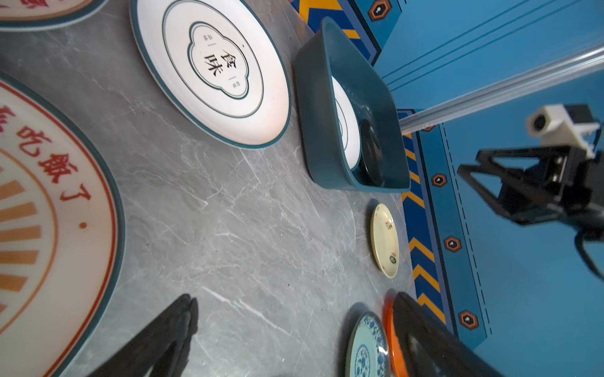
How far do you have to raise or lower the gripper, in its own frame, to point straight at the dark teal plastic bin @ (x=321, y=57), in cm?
up: 10.4 centimetres
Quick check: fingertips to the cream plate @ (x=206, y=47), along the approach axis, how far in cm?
20.1 centimetres
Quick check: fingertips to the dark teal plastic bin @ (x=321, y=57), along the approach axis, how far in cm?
26.9 centimetres
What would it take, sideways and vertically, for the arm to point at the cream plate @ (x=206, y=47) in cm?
left: 9.0 centimetres / up: 10.9 centimetres
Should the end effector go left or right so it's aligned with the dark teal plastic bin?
right
